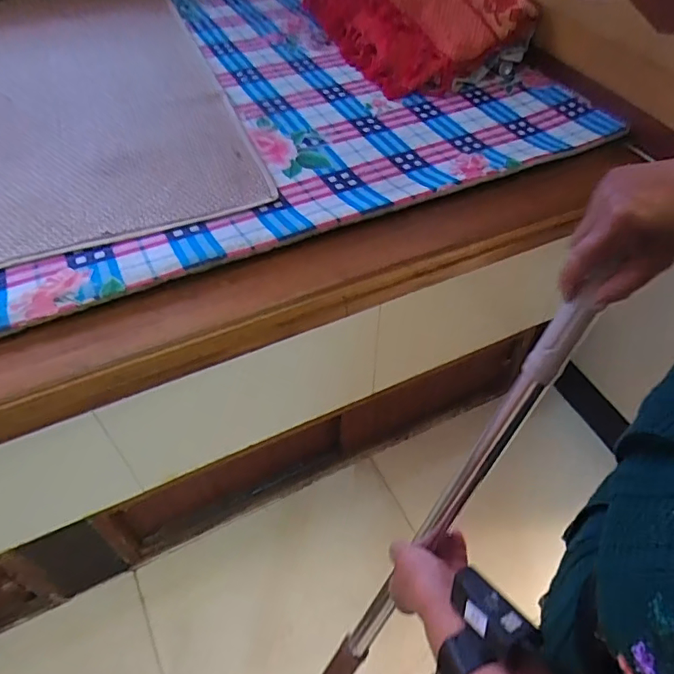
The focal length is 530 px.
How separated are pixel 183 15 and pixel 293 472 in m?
1.162

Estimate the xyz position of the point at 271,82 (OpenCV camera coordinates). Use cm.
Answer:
(-13.5, -54.1, 114.7)

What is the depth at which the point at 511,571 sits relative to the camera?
4.353 ft

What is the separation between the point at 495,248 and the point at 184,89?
2.370 ft

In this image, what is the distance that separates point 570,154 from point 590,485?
2.756ft

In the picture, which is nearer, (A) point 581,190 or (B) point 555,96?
(A) point 581,190

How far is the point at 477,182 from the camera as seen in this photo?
914mm

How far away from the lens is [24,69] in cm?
119.0

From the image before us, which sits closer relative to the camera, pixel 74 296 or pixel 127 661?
pixel 74 296

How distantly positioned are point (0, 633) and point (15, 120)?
3.261 ft

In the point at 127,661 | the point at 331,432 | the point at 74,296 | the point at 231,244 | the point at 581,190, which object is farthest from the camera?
the point at 331,432

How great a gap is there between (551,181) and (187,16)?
99.6 centimetres

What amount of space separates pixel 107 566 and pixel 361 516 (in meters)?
0.558

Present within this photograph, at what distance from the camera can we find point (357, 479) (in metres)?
1.329

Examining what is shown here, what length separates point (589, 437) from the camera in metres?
1.351

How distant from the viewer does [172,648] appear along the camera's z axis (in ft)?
3.551

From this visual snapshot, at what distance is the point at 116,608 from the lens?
1.129 meters

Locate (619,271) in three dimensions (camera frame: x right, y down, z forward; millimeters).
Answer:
(205, -47, 370)

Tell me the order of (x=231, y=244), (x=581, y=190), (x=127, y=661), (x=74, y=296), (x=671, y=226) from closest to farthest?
(x=671, y=226) → (x=74, y=296) → (x=231, y=244) → (x=581, y=190) → (x=127, y=661)

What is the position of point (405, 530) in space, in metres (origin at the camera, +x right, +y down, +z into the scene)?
(0.170, 0.473, 1.291)

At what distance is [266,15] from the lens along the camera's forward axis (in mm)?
1315

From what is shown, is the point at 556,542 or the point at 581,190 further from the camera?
the point at 556,542

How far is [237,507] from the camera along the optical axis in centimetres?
125.6
